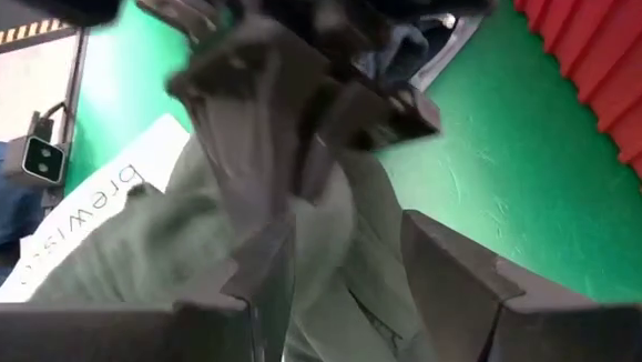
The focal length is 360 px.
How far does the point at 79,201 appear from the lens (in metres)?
0.38

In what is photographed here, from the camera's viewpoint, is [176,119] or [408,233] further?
[176,119]

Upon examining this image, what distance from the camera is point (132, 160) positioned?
390mm

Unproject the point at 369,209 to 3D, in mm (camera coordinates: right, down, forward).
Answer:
(41, 24, 305)

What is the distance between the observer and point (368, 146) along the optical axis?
20.6 centimetres

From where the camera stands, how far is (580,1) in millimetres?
298

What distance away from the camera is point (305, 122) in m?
0.13

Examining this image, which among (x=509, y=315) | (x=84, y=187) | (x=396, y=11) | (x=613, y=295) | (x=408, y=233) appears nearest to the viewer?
(x=509, y=315)

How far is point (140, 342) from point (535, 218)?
1.116 feet

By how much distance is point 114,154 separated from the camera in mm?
398

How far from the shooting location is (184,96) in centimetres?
13.0

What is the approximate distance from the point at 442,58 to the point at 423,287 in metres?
0.33

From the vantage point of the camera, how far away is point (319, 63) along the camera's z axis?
12.4cm

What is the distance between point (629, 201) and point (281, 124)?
1.073ft

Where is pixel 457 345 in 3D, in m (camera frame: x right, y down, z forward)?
(0.028, 0.034, 0.076)

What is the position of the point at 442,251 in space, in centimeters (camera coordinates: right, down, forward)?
(2.7, 1.5, 7.9)

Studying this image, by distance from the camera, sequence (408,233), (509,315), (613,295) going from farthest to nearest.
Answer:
1. (613,295)
2. (408,233)
3. (509,315)

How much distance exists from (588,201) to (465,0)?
26.4 cm

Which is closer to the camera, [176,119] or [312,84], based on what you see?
[312,84]

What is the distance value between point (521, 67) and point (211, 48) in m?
0.35

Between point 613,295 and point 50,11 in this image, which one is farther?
point 613,295

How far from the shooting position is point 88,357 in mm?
35

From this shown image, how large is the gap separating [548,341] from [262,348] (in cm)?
4.6
